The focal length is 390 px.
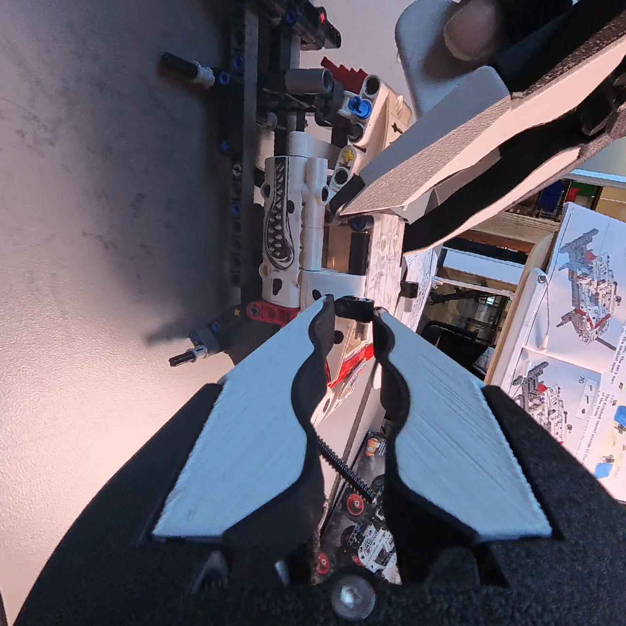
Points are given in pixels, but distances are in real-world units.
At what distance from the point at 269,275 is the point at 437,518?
0.391 feet

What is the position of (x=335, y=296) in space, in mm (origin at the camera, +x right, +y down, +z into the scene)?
(10, -6, 154)

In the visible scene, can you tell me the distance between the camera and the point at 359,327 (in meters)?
0.16

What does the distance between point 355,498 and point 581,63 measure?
54.3 centimetres

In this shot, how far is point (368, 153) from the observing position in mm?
156

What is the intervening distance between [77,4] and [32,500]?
0.549 feet

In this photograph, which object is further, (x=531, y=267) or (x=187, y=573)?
(x=531, y=267)

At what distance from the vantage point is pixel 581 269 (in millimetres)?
464

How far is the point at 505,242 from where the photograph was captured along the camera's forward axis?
2484 millimetres

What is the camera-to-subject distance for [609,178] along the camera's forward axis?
334.0cm

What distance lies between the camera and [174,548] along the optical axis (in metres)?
0.06

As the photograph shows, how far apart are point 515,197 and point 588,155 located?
39 millimetres

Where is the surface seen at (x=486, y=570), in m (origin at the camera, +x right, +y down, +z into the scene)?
(0.027, 0.041, 0.055)

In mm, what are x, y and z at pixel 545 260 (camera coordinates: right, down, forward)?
(301, -67, 477)

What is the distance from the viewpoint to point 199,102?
0.572 ft

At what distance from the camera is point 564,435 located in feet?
1.55

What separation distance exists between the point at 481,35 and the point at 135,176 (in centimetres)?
12.9

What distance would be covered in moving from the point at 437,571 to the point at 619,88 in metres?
0.17

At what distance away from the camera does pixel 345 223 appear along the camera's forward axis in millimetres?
154
